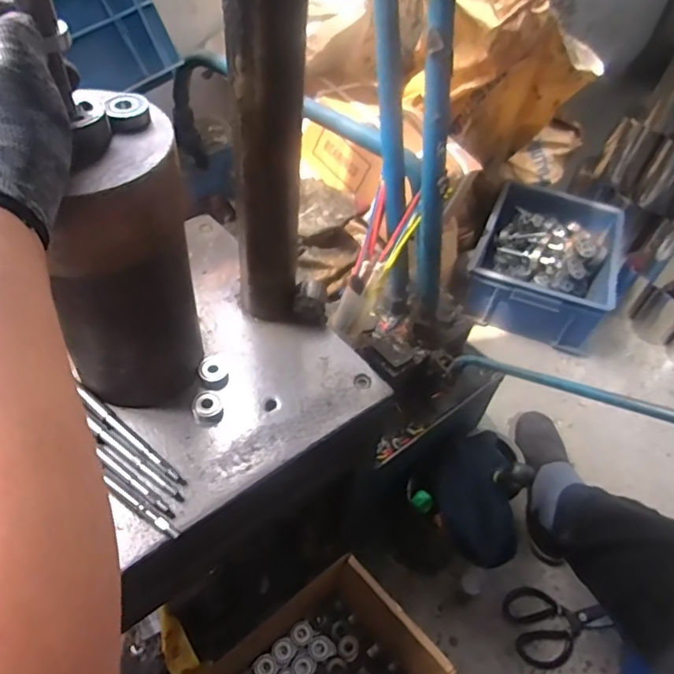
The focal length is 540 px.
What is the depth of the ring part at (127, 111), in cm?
41.0
